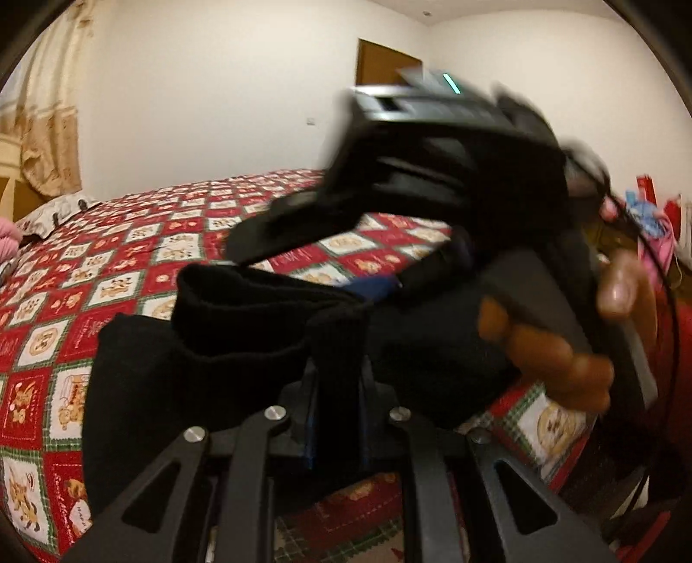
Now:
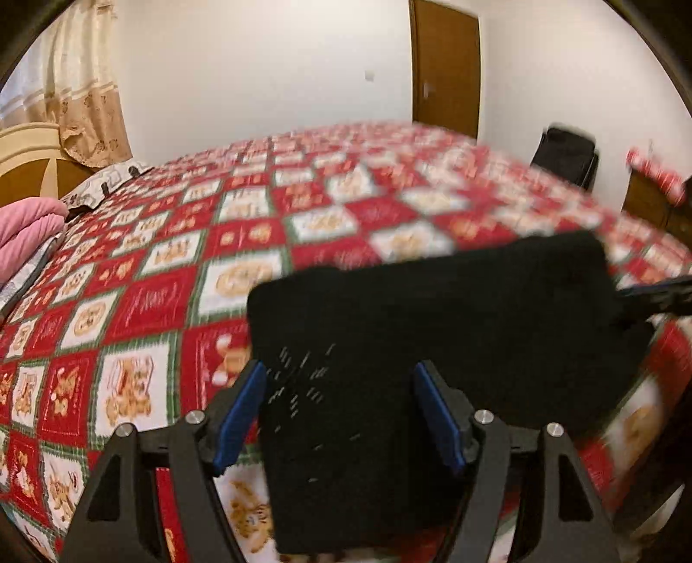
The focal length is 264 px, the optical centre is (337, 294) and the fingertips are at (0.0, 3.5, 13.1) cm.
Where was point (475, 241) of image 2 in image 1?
[375, 275]
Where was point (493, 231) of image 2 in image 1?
[396, 265]
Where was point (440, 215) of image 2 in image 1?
[349, 255]
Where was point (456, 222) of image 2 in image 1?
[363, 260]
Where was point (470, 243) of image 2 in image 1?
[369, 277]
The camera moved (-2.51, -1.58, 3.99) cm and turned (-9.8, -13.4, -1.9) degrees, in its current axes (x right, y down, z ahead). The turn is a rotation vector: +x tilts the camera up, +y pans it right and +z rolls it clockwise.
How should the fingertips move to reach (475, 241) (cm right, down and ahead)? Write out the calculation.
Match in image 1: (375, 275)
Lens distortion: too large to triangulate
Depth by eye ~ 25.4 cm
Right of the camera ~ 14.9 cm
Down from the camera ~ -5.8 cm
From the fingertips = (right, down, depth) - fingertips = (14.9, -5.8, 25.4) - (0.0, 3.5, 13.1) = (14.9, -9.3, 12.3) cm
Between the fingers? no
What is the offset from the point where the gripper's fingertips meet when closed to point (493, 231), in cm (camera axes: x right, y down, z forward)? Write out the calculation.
Match in image 1: (396, 265)
Lens distortion: too large to triangulate
Depth by eye ~ 26.7 cm
Right of the camera ~ 18.4 cm
Down from the camera ~ -7.4 cm
From the fingertips = (right, down, depth) - fingertips = (18.4, -7.4, 26.7) - (0.0, 3.5, 13.1) = (18.4, -10.9, 13.6) cm
Between the fingers? no
